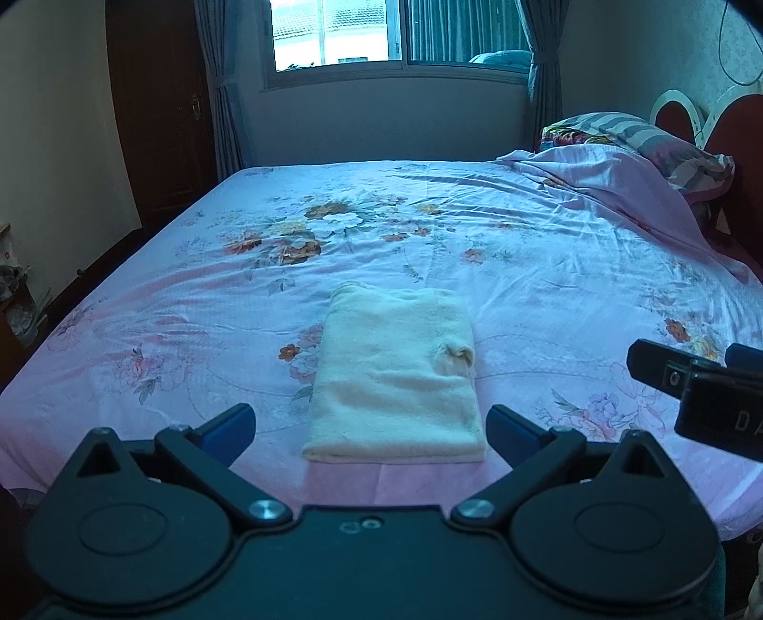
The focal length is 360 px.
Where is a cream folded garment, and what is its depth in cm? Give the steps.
Pixel: (395, 376)
Endpoints: (315, 371), (472, 375)
Size in pixels = sqrt((472 - 315)^2 + (375 - 371)^2) = 157 px
True size: about 18.2 cm
Distance from the camera = focal length * true size / size in pixels = 360 * 18.2 / 157 = 41.7 cm
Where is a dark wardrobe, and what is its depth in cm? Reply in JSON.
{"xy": [158, 119], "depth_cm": 185.2}
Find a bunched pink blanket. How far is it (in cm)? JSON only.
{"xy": [615, 186], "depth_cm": 79.5}
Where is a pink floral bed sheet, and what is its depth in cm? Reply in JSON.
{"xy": [548, 266], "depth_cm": 62.9}
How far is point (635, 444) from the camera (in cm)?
7.2
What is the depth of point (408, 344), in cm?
44.0
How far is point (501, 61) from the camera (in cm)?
182.6
